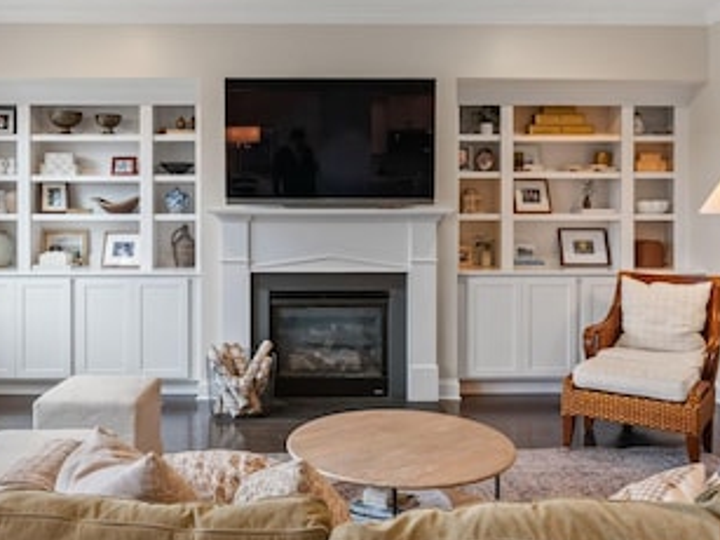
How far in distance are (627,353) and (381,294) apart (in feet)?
5.10

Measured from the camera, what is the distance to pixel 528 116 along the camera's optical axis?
508 centimetres

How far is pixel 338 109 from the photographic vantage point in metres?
4.44

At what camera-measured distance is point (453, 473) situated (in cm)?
237

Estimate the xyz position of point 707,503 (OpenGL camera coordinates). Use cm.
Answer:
(57, -38, -122)

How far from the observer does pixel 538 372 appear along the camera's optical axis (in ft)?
16.0

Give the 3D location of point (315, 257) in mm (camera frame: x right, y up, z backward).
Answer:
(-297, 101, -4605)

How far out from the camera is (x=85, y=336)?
15.4ft

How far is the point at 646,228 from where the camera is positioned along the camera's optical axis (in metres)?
5.19

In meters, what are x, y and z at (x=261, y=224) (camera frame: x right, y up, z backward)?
(-0.65, 0.31, -4.57)

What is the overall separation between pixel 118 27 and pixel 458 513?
13.8 feet

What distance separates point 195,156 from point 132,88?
627mm

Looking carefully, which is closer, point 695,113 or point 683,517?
point 683,517

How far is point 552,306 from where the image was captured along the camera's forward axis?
15.8ft

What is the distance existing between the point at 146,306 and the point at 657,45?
3.84 metres

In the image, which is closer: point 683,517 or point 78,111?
point 683,517

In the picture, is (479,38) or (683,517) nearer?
(683,517)

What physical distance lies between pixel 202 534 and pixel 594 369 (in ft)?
9.89

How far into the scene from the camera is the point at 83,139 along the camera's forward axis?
473 centimetres

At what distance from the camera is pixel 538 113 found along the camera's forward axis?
5.05 metres

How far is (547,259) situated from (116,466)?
4.11 m
